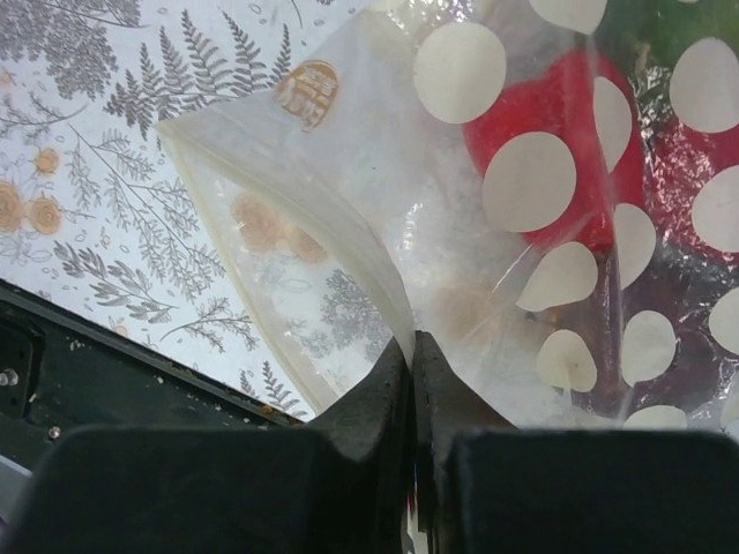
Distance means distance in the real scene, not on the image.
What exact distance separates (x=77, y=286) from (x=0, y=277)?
2.95 inches

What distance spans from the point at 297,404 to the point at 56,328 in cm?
20.3

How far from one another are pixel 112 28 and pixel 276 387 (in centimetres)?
26.3

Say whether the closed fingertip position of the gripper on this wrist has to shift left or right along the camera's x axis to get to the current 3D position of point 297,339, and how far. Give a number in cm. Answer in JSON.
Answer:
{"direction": "left", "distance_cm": 5.9}

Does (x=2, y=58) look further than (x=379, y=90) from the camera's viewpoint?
Yes

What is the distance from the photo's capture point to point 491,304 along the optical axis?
0.271 meters

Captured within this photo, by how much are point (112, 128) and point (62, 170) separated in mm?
54

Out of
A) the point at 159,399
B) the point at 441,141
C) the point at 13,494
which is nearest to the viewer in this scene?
the point at 441,141

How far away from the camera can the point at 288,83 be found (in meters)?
0.305

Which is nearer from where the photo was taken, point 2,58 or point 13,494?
point 2,58

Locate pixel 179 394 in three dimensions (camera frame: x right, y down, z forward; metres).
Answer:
(-0.132, 0.083, 0.362)

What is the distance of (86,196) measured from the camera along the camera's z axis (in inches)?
14.62

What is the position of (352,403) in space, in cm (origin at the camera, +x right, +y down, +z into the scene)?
(-0.3, 2.3, 9.2)

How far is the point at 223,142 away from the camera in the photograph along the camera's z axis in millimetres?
314

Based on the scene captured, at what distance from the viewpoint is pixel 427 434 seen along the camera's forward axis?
76 mm

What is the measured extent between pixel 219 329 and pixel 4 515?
27.1 centimetres

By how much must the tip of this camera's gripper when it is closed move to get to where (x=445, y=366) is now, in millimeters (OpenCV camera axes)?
(4, 0, -36)

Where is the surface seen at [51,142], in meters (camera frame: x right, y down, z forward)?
(-0.226, -0.096, 0.377)

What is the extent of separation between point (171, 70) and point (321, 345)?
0.203 metres

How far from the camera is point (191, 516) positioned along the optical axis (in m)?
0.032

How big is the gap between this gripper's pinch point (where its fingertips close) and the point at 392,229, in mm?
148

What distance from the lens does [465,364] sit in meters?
0.282

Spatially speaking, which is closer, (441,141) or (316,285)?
(441,141)

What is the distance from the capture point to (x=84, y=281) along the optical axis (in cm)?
38.1

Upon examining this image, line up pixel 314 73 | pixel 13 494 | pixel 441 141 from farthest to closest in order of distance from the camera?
pixel 13 494, pixel 314 73, pixel 441 141

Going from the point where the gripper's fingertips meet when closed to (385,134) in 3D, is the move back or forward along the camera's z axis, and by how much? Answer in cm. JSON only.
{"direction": "forward", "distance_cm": 13.6}

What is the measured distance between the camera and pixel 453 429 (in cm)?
7.7
